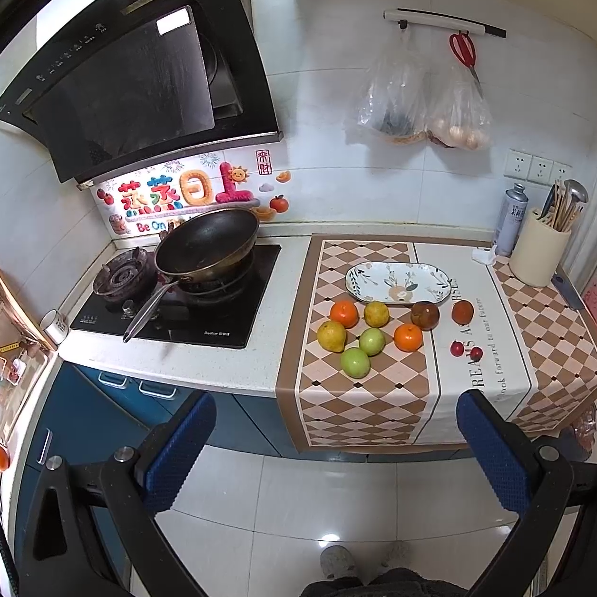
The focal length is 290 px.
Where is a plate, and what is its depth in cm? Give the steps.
Pixel: (387, 281)
Edges: (345, 281), (450, 285)
Apparent size = √((450 - 345)² + (285 - 281)²) = 105 px
Actual size ≈ 27.5 cm
Distance = focal length × actual size / apparent size = 290 × 27.5 / 105 = 76.0 cm
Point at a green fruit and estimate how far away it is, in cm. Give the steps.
Pixel: (356, 363)
Edges: (355, 347), (355, 378)
Apparent size = 378 - 347 = 31 px
Actual size ≈ 6.1 cm
Distance = focal length × actual size / apparent size = 290 × 6.1 / 31 = 57.1 cm
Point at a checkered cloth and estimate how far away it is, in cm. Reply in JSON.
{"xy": [570, 369], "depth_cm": 53.0}
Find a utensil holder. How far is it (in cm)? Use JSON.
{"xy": [541, 247], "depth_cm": 65.0}
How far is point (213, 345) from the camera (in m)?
0.634
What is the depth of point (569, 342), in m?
0.584
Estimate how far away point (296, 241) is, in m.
0.915
